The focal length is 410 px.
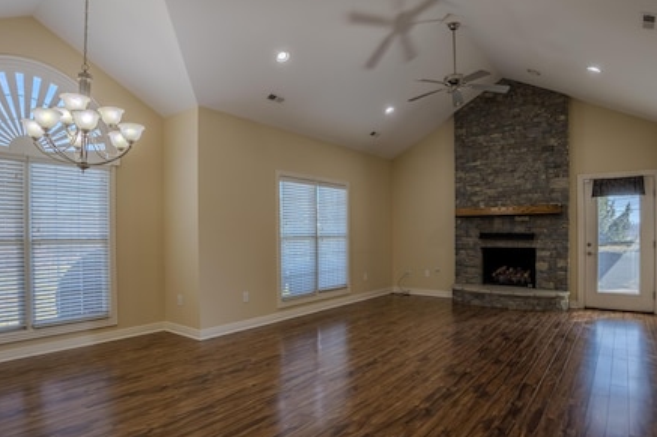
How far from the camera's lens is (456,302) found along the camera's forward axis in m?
7.39

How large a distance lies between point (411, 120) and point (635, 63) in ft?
12.0

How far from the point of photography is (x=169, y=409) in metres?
3.00

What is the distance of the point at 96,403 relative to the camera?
10.2 ft

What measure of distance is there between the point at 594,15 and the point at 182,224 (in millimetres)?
4802

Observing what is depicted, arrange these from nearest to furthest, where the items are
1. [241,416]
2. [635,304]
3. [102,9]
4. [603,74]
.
[241,416], [102,9], [603,74], [635,304]

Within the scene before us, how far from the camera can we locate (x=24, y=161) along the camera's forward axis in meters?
4.37

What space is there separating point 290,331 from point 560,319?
3.88 m

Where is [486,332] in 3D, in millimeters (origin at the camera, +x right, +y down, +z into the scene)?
(1994, 1458, 5226)

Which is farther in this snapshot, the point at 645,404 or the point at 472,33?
the point at 472,33

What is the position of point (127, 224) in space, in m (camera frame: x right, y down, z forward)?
(-2.56, 0.09, 5.22)

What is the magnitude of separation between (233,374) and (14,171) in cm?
314

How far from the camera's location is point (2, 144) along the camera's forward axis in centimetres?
422

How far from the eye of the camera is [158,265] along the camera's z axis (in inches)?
217

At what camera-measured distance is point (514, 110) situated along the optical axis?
24.3 feet

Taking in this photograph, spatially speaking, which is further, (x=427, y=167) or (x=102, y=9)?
(x=427, y=167)

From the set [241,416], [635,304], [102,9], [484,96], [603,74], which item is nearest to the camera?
[241,416]

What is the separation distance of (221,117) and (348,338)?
3.27 m

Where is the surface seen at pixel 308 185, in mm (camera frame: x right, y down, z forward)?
(-327, -527, 6833)

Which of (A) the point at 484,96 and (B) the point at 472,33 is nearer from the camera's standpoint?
(B) the point at 472,33

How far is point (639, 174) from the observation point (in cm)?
640

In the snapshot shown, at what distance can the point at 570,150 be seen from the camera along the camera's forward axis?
6.99 meters

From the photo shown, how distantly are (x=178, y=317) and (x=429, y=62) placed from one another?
16.1 ft
